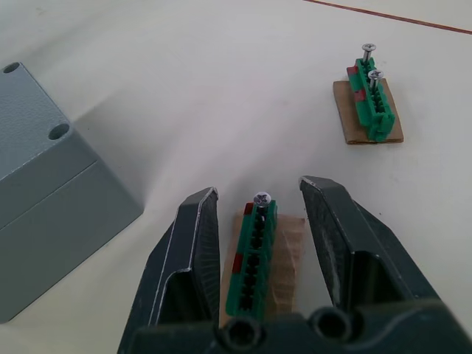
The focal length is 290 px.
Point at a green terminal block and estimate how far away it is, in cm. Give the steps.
Location: (251, 265)
Opposite edges: (235, 256), (269, 260)
Apparent size = sqrt((269 - 235)^2 + (260 - 256)^2) = 34 px
Real size: about 1.2 cm
Distance = focal length * real size / apparent size = 290 * 1.2 / 34 = 10.2 cm
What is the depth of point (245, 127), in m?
0.154
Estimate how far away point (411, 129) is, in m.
0.139
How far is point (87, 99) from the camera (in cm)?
18.8
